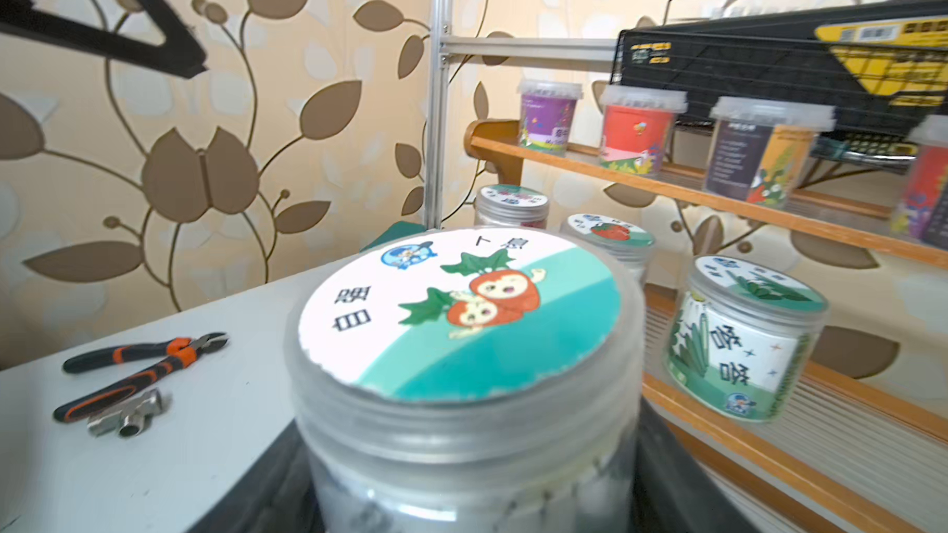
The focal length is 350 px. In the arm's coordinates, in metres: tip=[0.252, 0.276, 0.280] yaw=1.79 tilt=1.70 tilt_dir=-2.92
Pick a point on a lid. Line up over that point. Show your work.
Lid: pixel (735, 108)
Spot straight below the gripper: (469, 419)
Error right in the picture ≈ 0.181 m
Error up in the picture ≈ 0.183 m
Picture right, in the arm's axes = (cos(yaw), sin(yaw)) = (cos(1.79), sin(1.79)) = (-0.217, 0.976)
Picture up, in the arm's axes = (-sin(yaw), cos(yaw)) = (-0.976, -0.217)
Move = error right × picture right + error up × picture up = 0.181 × (-0.217, 0.976) + 0.183 × (-0.976, -0.217) = (-0.218, 0.137) m
Target = tip + move = (0.252, 0.276) + (-0.218, 0.137) = (0.034, 0.413) m
Length of the move = √((-0.218)² + 0.137²) = 0.257 m
Lined up to begin with (within 0.02 m)? 0.257 ≥ 0.02, so no
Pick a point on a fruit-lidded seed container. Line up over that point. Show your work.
Fruit-lidded seed container: pixel (752, 316)
Spot straight below the gripper: (469, 419)
Error right in the picture ≈ 0.188 m
Error up in the picture ≈ 0.125 m
Picture right, in the arm's axes = (cos(yaw), sin(yaw)) = (cos(1.79), sin(1.79)) = (-0.217, 0.976)
Picture up, in the arm's axes = (-sin(yaw), cos(yaw)) = (-0.976, -0.217)
Move = error right × picture right + error up × picture up = 0.188 × (-0.217, 0.976) + 0.125 × (-0.976, -0.217) = (-0.163, 0.156) m
Target = tip + move = (0.252, 0.276) + (-0.163, 0.156) = (0.089, 0.432) m
Length of the move = √((-0.163)² + 0.156²) = 0.226 m
Lined up to begin with (within 0.02 m)? 0.226 ≥ 0.02, so no
